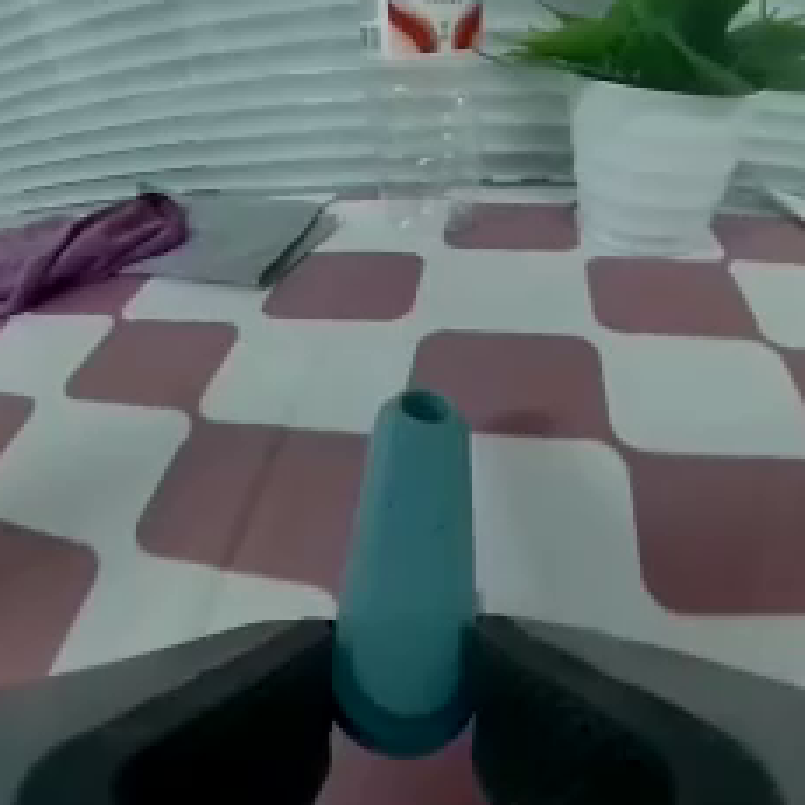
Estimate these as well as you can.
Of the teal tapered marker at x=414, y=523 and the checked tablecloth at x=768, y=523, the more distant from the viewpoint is the checked tablecloth.
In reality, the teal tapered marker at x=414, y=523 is 28 mm wide.
